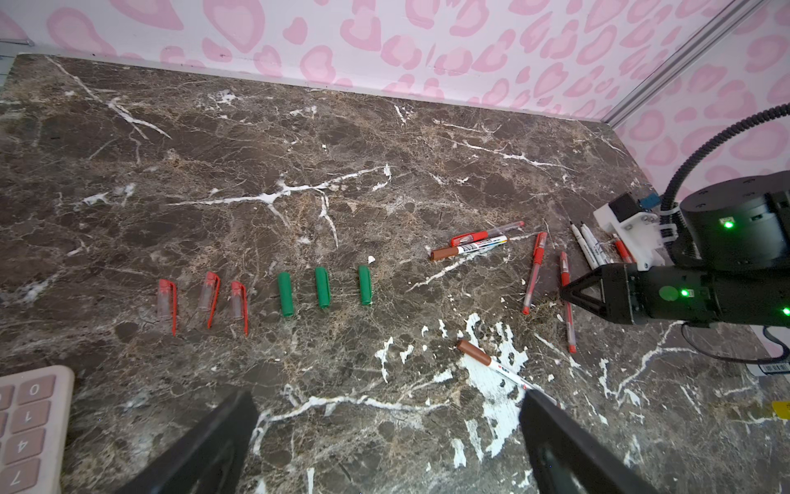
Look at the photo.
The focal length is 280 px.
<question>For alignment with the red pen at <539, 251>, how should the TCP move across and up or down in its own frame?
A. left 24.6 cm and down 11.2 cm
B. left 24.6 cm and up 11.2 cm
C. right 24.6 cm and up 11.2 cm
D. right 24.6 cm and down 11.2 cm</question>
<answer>D. right 24.6 cm and down 11.2 cm</answer>
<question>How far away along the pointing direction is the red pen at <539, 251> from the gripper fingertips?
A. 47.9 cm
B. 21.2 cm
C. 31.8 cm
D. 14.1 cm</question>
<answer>C. 31.8 cm</answer>
